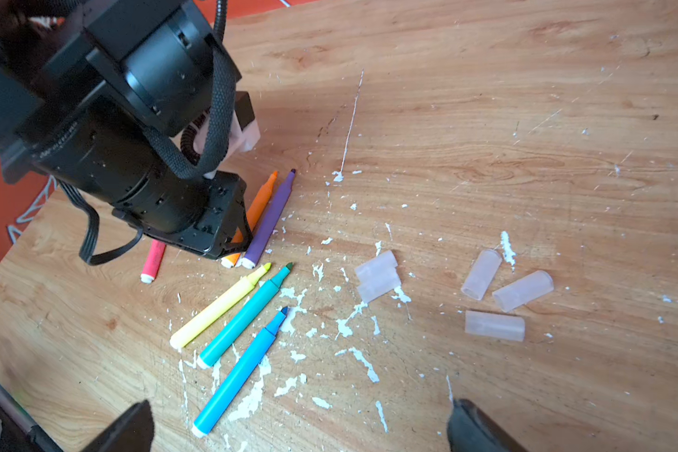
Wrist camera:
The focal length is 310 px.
The left/right displacement of the pink pen seen at 155,255 relative to the tool tip is 19 cm to the left.
Distance from the claw tips to the yellow pen seen at 245,285 is estimated at 23 cm.
The lateral offset of the purple pen seen at 279,199 from the gripper fingertips is 3 cm to the left.
Along where the gripper points, the separation between its tips and the pink pen seen at 155,255 is 28 cm.
In the pointing direction, the distance still to close between the jaws and the purple pen seen at 279,199 is 28 cm.
